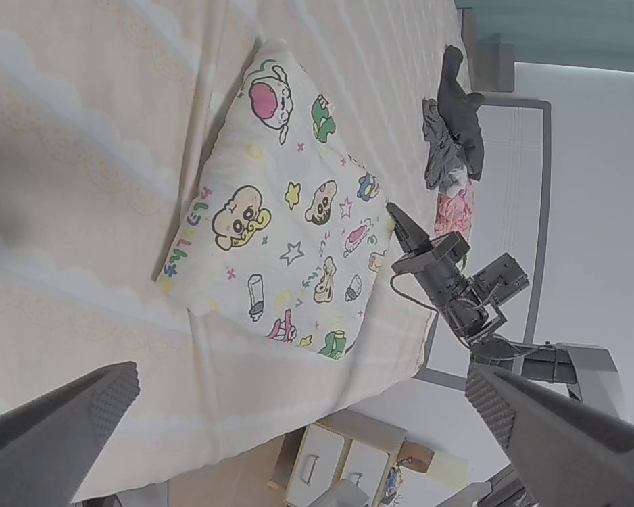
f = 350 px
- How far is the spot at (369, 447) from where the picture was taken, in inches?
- That's 50.8in.
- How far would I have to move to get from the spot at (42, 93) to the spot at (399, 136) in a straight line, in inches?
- 24.2in or so.
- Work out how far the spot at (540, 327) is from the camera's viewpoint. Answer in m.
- 1.368m.
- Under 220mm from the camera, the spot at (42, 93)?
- yes
